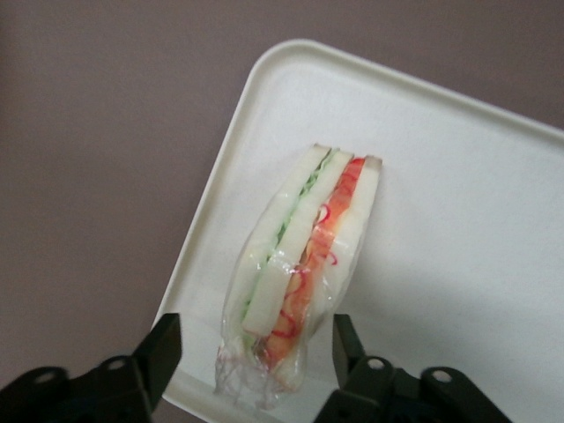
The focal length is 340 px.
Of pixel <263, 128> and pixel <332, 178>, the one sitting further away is pixel <263, 128>.
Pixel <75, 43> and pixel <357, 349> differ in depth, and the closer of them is pixel <357, 349>.
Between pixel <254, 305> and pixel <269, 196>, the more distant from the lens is pixel <269, 196>.
